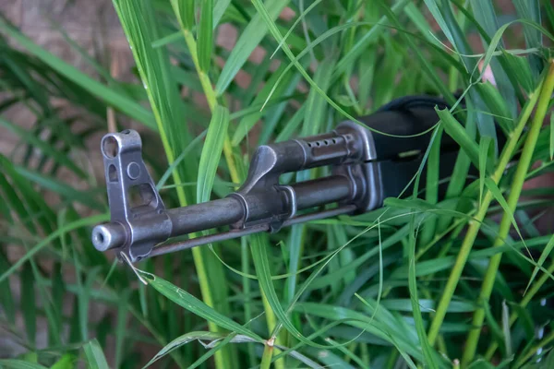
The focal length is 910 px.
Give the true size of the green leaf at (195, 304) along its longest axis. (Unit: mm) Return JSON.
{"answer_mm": 100}

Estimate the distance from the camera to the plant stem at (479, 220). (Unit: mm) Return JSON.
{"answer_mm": 701}

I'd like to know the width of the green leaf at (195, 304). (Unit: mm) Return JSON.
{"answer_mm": 10}

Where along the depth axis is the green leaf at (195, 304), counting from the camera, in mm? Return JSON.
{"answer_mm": 636}

